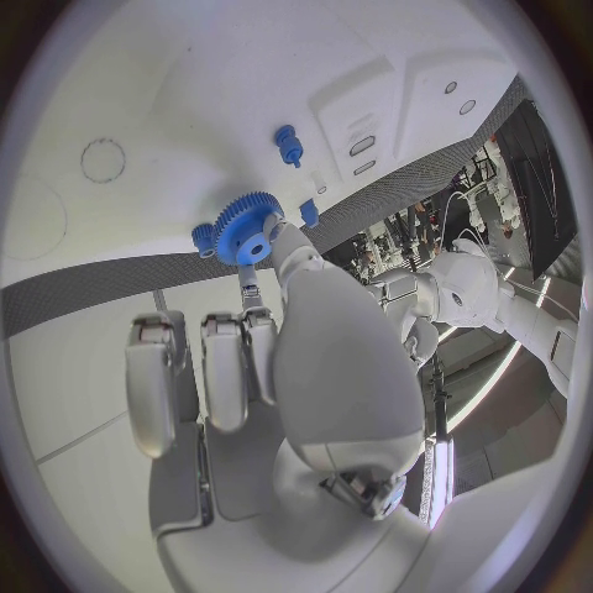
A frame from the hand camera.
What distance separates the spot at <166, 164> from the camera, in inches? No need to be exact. Estimated at 3 in.
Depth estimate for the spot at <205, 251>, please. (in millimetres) About 145 mm.
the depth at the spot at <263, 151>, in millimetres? It's roughly 98 mm from the lens.
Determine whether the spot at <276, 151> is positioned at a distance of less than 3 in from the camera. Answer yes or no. no
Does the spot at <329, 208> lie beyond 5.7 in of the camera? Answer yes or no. yes
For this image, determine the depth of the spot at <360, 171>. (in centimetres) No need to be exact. I'd say 16 cm.
